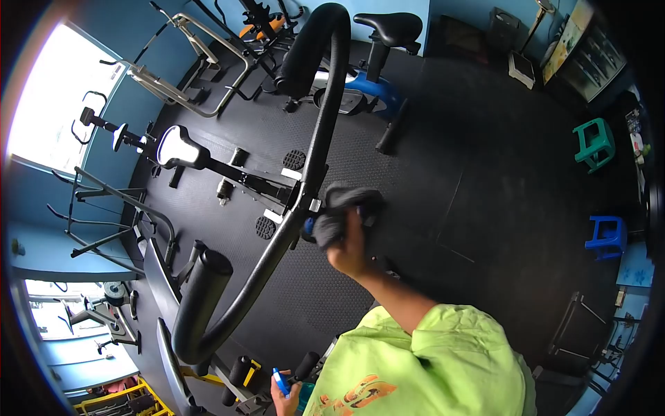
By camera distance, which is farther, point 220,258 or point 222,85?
point 222,85

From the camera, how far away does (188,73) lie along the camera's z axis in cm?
175.4

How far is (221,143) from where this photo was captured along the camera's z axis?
157.4cm

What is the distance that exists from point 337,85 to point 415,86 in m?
1.28

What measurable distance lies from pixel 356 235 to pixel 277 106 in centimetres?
152.6

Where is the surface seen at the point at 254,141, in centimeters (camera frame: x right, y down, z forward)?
(-62.3, -54.1, 152.8)

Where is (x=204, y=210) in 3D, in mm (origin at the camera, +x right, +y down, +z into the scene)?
(-1058, 0, 1521)

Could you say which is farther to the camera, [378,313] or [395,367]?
[378,313]

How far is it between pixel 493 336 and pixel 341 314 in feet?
3.89

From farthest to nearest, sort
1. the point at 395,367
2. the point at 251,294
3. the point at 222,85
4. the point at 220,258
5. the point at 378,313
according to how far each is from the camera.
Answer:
the point at 222,85 → the point at 378,313 → the point at 251,294 → the point at 395,367 → the point at 220,258

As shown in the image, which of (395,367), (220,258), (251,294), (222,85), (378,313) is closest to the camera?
(220,258)

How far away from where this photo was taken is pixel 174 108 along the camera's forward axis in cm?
183.9

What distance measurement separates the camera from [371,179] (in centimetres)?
129.3

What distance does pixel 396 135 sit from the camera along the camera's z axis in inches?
50.64

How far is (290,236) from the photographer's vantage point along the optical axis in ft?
1.19

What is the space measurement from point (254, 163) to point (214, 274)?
1481mm

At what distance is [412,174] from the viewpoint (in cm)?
126.4

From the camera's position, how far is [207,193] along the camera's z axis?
5.095ft

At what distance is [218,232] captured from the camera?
58.59 inches

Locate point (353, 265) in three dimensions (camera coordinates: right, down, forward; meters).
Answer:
(0.031, 0.089, 0.341)

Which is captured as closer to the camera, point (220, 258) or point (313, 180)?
point (220, 258)

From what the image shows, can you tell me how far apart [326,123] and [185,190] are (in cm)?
182.5

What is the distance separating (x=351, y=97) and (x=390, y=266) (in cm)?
99.1
